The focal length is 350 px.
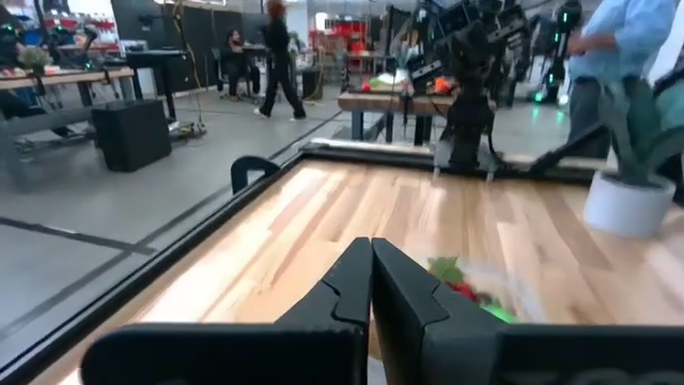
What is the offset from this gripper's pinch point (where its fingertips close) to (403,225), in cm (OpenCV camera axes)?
(8.0, 2.6, 42.7)

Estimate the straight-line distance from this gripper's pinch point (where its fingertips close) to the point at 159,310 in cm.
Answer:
33.8

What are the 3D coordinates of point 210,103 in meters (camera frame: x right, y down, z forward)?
(-2.394, -1.647, 6.117)

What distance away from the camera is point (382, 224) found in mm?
540

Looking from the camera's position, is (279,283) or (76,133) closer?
(279,283)

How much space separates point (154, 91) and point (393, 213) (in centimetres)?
476.2

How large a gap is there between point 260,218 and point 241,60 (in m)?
5.648

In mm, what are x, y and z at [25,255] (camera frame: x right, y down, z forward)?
(-1901, 350, 2035)

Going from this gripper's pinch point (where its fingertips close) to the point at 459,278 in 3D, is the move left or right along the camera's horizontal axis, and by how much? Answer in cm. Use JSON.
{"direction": "right", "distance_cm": 10.3}

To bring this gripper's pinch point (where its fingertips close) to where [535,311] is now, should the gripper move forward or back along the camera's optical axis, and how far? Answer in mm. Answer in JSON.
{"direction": "forward", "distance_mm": 255}

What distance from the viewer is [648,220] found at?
494mm

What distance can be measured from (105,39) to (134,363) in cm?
483.8

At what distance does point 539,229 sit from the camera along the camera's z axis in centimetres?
53.1

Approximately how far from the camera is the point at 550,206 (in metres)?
0.606

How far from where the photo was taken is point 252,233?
50.7cm

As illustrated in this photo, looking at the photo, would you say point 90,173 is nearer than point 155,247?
No

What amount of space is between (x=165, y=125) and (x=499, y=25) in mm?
3808

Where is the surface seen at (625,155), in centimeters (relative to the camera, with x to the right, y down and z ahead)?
(40.6, -5.9, 49.5)

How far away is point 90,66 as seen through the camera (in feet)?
10.988

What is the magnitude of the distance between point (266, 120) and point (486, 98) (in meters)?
4.999

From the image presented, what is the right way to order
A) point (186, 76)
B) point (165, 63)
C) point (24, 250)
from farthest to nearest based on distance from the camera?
point (186, 76), point (165, 63), point (24, 250)

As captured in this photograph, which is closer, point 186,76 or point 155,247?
point 155,247

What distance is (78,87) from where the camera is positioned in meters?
3.410

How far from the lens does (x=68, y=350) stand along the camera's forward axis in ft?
1.027

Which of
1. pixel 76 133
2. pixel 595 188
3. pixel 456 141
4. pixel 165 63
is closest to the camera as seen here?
pixel 595 188

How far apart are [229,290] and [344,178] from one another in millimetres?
386

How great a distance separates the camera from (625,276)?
16.61 inches
